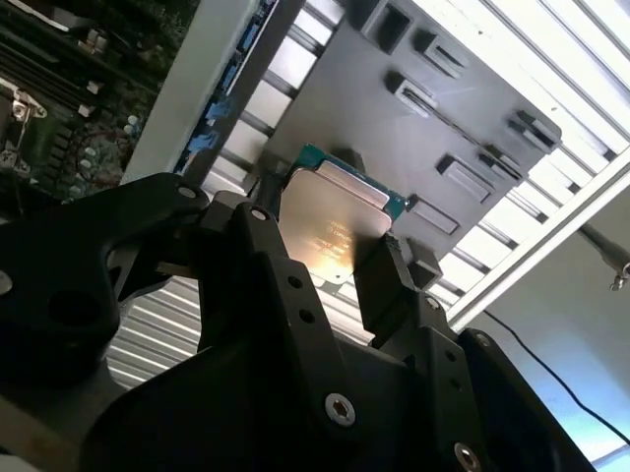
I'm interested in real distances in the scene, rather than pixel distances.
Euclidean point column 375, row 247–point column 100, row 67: 10 in
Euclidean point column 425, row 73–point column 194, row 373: 12 in
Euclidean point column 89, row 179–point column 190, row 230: 12 in
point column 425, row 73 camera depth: 12 in
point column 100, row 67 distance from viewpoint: 11 in
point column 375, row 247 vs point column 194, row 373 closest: Point column 194, row 373
